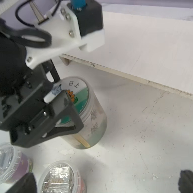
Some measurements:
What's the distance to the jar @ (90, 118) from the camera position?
Approximately 246 mm

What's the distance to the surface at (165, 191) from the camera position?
Approximately 281 mm

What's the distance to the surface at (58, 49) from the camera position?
Approximately 172 mm

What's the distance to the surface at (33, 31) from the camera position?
Approximately 158 mm

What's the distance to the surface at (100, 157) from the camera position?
Approximately 344 mm

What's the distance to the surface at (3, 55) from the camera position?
Approximately 151 mm

